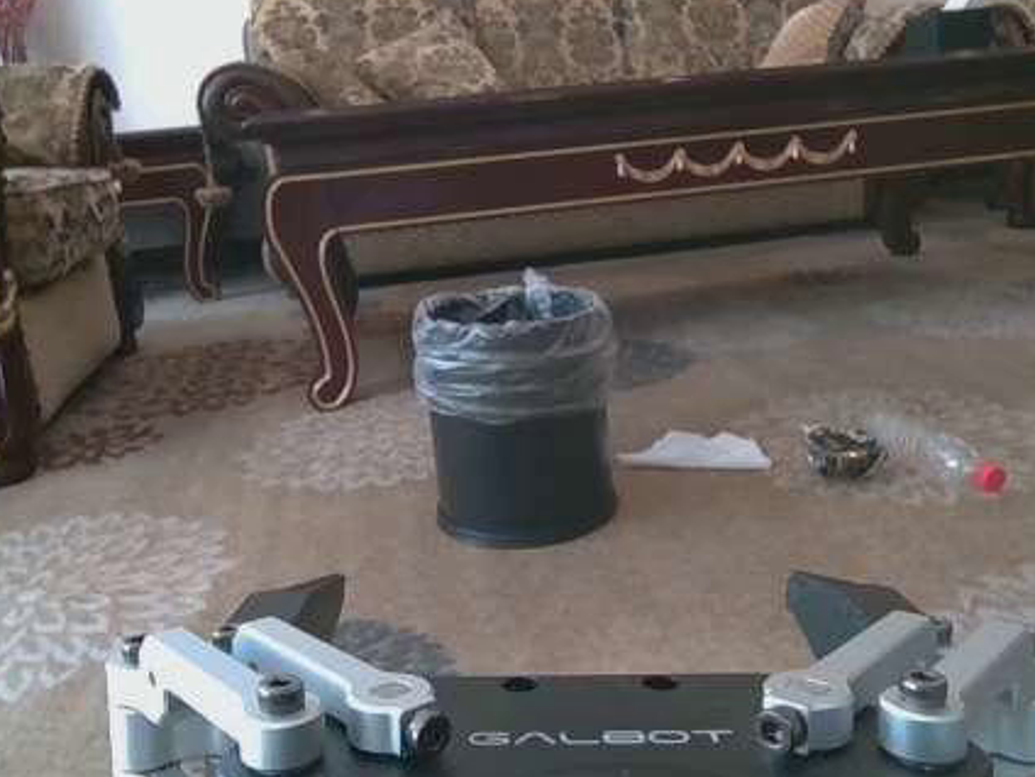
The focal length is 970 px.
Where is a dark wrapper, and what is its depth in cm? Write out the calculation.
Location: (845, 450)
Opposite edges: (808, 449), (883, 459)
Size in pixels = sqrt((883 - 808)**2 + (459 - 449)**2) = 76 px
True size ~ 8.9 cm
Distance = focal length * true size / size in pixels = 970 * 8.9 / 76 = 113.6 cm
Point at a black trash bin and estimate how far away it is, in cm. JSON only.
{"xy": [516, 414], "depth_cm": 106.5}
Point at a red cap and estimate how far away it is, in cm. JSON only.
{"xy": [989, 477], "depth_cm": 108.8}
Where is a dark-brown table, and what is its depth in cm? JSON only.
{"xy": [711, 145], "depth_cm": 169.9}
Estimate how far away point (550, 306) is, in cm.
122.3
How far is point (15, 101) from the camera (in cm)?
200.1
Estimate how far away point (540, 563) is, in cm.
106.1
